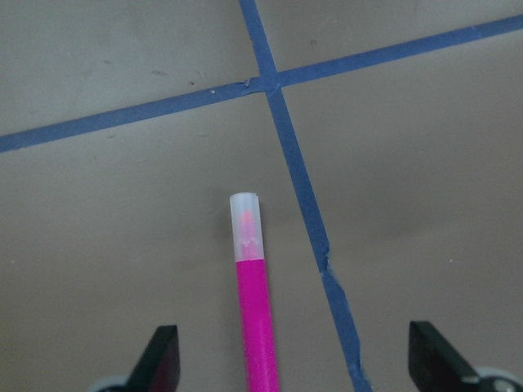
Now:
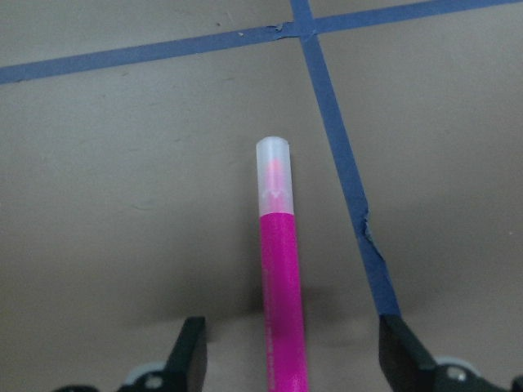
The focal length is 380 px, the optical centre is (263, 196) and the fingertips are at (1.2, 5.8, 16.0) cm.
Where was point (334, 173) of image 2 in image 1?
[299, 216]
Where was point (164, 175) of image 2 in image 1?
[151, 228]
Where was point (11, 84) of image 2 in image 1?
[12, 151]
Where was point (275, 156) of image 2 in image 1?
[246, 208]
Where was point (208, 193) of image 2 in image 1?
[190, 241]
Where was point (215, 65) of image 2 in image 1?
[191, 123]
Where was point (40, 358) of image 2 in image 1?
out of view
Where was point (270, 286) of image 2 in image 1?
[246, 324]
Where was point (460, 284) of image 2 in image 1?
[410, 310]
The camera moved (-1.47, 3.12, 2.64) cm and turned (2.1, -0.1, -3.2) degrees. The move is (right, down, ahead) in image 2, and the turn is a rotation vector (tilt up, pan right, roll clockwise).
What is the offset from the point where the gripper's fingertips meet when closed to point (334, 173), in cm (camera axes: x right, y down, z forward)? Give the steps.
Same point in image 1: (299, 216)
Lens distortion: small
Corrected for the turn = (299, 216) rotated by (-2.1, 0.1, 3.2) degrees = (298, 232)
Disparity in y = 232 - 173 = 59 px
Pixels from centre = 232 - 196 = 36 px
Depth = (focal length * move down - pixels from centre * move ahead) / disparity = (380 * 3.12 - 36 * 2.64) / 59 = (1185.6 - 95.04) / 59 = 1090.56 / 59 = 18.5 cm
Right of the camera = (x - centre x) * depth / focal length = (334 - 263) * 18.5 / 380 = 3.5 cm
Down from the camera = (y - centre y) * depth / focal length = (173 - 196) * 18.5 / 380 = -1.1 cm
Offset = (right, down, depth) - fingertips = (3.5, -1.1, 18.5) - (1.2, 5.8, 16.0) = (2.3, -6.9, 2.5) cm
Between the fingers? no
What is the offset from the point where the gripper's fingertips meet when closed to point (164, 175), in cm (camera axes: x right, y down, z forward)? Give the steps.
Same point in image 1: (151, 228)
Lens distortion: small
Corrected for the turn = (151, 228) rotated by (-2.1, 0.1, 3.2) degrees = (149, 236)
Disparity in y = 236 - 175 = 61 px
Pixels from centre = 236 - 196 = 40 px
Depth = (focal length * move down - pixels from centre * move ahead) / disparity = (380 * 3.12 - 40 * 2.64) / 61 = (1185.6 - 105.6) / 61 = 1080 / 61 = 17.7 cm
Right of the camera = (x - centre x) * depth / focal length = (164 - 263) * 17.7 / 380 = -4.6 cm
Down from the camera = (y - centre y) * depth / focal length = (175 - 196) * 17.7 / 380 = -1.0 cm
Offset = (right, down, depth) - fingertips = (-4.6, -1.0, 17.7) - (1.2, 5.8, 16.0) = (-5.8, -6.8, 1.7) cm
Between the fingers? no
